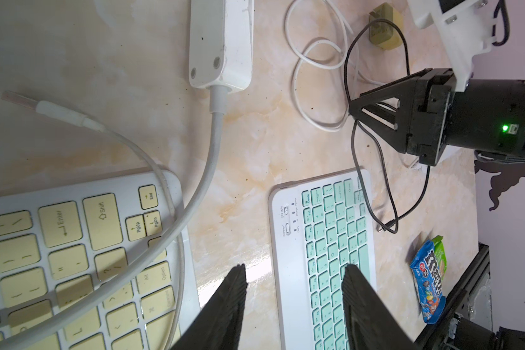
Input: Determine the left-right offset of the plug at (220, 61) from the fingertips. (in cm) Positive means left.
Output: 4.4
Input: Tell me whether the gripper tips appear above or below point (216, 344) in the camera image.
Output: above
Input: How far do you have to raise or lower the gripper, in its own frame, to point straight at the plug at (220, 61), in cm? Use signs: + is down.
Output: -7.8
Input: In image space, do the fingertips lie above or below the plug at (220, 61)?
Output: below
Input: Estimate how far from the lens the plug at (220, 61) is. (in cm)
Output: 13.2
